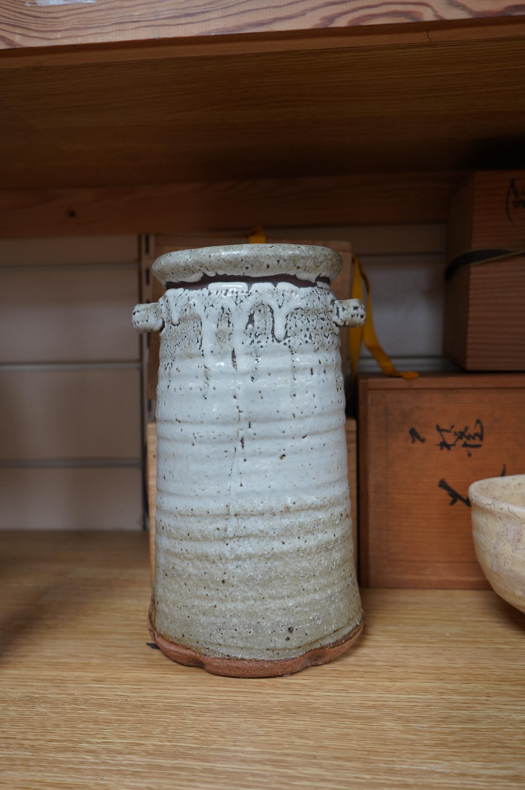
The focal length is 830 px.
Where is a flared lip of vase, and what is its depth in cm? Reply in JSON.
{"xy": [248, 263], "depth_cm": 47.3}
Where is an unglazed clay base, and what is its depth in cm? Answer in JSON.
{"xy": [253, 664], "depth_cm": 47.5}
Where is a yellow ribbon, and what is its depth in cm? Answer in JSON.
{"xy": [369, 331], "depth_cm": 61.1}
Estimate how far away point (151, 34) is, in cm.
43.0
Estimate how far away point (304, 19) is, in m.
0.425
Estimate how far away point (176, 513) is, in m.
0.496
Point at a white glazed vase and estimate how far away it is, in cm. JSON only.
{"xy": [250, 459], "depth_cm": 47.8}
